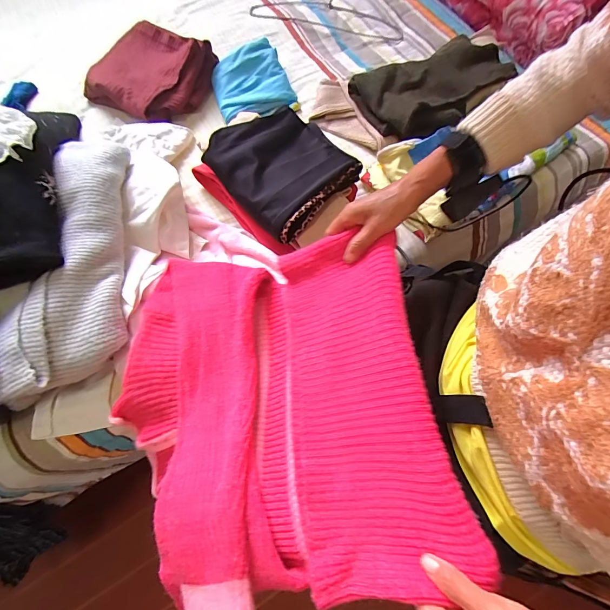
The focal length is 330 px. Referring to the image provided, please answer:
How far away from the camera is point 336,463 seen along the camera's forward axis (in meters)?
0.332

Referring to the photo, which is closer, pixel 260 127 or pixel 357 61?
pixel 260 127

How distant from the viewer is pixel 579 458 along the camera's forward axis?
0.202 meters

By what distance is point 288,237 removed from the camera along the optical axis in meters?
0.511

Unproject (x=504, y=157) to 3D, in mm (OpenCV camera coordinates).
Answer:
(220, -164, 364)

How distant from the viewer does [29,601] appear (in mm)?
681

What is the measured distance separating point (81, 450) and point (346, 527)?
41.0 cm

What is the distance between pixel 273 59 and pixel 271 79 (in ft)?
0.159

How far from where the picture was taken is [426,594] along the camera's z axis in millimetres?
264

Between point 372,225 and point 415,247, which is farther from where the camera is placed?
point 415,247

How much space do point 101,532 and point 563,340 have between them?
0.978m

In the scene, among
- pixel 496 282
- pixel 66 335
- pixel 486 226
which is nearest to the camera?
pixel 496 282

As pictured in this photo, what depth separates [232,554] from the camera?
319 millimetres

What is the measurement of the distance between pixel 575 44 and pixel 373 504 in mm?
475

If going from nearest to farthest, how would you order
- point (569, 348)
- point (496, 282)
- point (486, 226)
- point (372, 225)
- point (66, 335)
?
point (569, 348), point (496, 282), point (372, 225), point (66, 335), point (486, 226)

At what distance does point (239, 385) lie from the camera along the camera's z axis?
1.296 feet

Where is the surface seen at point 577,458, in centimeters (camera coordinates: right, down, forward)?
(17.0, 9.6, 20.5)

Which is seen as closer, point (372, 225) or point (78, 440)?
point (372, 225)

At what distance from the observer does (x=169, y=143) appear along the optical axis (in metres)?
0.625

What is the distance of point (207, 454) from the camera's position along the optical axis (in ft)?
1.229

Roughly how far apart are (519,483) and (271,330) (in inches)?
12.45

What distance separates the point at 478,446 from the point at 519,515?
68mm

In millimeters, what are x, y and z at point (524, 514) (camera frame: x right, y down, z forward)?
(212, 202, 317)
